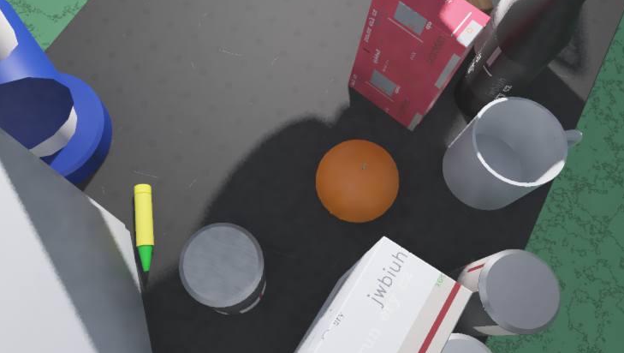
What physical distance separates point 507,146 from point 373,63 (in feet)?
0.598

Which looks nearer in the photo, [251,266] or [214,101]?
[251,266]

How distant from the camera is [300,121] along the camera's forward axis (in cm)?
55.7

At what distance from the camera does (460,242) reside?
0.527 metres

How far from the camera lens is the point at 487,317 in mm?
392

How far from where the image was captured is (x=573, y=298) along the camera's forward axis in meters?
1.435

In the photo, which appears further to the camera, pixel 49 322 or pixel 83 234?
pixel 83 234

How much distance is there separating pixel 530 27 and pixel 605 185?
133.8cm

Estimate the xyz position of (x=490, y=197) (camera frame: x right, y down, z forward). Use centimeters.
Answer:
(17.8, 2.1, 50.0)

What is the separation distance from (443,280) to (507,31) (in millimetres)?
266

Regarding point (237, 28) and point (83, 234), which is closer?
point (83, 234)

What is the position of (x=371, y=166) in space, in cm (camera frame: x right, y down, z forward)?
(5.5, -0.9, 46.5)

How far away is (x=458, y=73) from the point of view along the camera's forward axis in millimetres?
591

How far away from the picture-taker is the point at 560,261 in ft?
4.812

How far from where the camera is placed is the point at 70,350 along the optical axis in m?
0.283

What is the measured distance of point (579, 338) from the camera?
140.1cm

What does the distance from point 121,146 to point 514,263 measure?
15.87 inches
